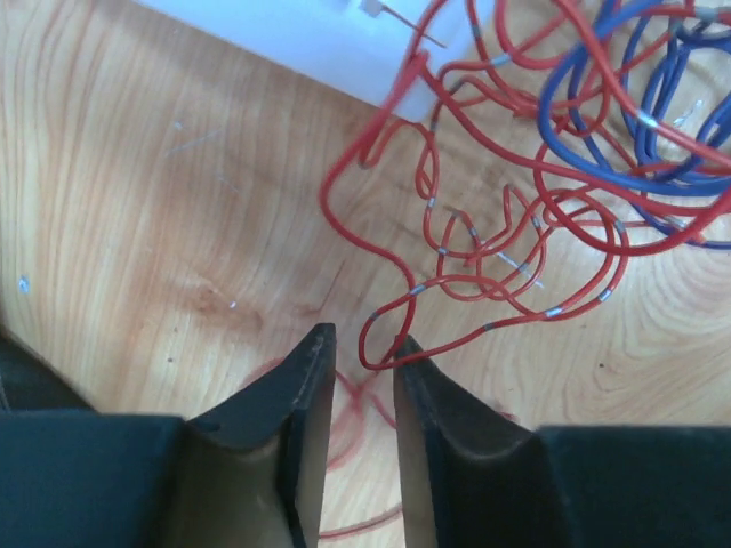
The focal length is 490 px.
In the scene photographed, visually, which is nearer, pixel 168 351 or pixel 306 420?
pixel 306 420

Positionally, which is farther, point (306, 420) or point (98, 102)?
point (98, 102)

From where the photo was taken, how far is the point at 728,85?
0.12 meters

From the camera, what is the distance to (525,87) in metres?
0.12

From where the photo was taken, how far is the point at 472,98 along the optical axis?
12.7cm

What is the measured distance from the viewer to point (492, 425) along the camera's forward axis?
79mm

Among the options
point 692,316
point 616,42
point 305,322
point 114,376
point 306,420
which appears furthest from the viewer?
point 114,376

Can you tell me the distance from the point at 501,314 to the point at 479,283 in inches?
0.48

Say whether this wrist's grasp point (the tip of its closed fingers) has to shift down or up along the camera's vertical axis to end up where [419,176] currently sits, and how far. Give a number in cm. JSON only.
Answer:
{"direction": "up", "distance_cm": 4.7}

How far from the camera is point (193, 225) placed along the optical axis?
0.16m

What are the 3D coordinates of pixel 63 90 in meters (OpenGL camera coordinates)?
(-0.093, 0.056, -0.151)

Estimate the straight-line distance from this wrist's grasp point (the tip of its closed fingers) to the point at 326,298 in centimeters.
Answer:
2.0

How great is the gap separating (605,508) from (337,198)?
123mm

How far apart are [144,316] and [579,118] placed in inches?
6.05

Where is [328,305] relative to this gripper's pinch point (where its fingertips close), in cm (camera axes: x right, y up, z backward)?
(-1.2, 1.0, -1.1)

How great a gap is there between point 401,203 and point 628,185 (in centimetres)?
5.8

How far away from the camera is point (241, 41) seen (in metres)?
0.07

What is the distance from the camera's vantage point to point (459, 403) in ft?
0.29

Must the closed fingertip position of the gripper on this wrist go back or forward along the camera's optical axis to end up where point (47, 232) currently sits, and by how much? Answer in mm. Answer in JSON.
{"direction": "forward", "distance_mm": 23}

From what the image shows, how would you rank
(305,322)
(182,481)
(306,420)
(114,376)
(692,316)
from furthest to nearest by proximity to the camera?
(114,376), (305,322), (692,316), (306,420), (182,481)

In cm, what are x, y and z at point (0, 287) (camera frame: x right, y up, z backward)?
(-13.9, -0.5, -18.6)

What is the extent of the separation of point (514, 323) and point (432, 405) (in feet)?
0.23

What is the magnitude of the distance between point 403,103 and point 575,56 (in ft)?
0.15

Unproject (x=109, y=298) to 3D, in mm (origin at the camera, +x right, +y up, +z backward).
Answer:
(-93, -9, -178)

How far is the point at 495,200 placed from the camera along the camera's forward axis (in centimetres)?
13.6

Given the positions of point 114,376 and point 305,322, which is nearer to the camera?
point 305,322

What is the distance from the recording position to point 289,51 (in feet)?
0.26
